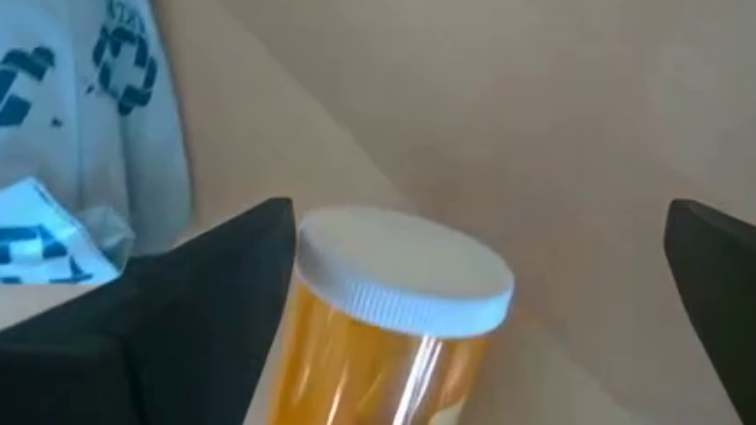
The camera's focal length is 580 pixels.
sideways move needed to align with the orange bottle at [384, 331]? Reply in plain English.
To be in line with the orange bottle at [384, 331], the fingertips should slide 1.9 centimeters left.
